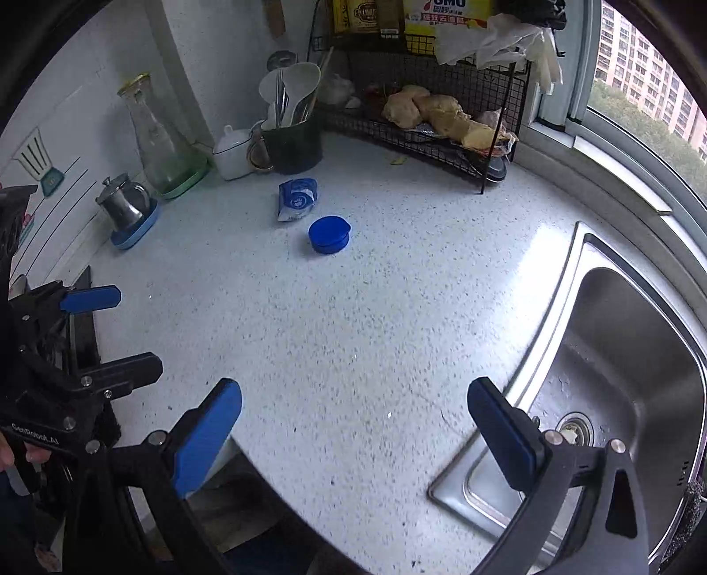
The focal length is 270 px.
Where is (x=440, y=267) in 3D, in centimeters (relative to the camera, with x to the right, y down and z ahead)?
(8.6, -3.1, 25.9)

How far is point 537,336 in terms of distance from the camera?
210mm

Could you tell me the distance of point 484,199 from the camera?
307 millimetres

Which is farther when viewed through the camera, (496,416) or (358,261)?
(358,261)

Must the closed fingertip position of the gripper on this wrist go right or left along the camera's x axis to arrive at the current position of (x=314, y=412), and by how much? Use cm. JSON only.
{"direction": "left", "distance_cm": 3.5}

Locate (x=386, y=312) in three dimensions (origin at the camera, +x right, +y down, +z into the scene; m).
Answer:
(0.028, 0.012, 0.242)

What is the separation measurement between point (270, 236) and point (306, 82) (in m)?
0.233

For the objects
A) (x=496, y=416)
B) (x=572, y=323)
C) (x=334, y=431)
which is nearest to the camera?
(x=496, y=416)

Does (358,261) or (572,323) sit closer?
(358,261)

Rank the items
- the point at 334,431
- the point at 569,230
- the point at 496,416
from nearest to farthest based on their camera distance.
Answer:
the point at 496,416 → the point at 334,431 → the point at 569,230

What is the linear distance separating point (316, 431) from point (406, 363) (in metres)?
0.093

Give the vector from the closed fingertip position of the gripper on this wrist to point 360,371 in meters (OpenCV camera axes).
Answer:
(0.003, 0.024, 0.088)

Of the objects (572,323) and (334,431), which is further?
(572,323)

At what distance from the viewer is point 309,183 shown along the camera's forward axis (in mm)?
312

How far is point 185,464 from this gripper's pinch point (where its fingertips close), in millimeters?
90

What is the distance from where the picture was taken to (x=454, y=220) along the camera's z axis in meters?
0.291

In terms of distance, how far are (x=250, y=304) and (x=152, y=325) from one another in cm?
14.7

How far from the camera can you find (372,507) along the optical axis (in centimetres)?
15.9

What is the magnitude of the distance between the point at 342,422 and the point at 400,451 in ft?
0.169

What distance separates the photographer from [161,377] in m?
0.227

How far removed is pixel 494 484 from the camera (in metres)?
0.154

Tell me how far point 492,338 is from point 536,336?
49 mm

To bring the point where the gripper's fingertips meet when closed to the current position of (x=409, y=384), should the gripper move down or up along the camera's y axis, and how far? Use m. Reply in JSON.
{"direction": "down", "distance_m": 0.033}

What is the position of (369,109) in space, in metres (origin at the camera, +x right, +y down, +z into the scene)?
(0.023, -0.323, 0.374)

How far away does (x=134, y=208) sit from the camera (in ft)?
1.045

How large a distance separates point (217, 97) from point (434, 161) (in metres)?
0.379

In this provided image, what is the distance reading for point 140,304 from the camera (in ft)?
0.923
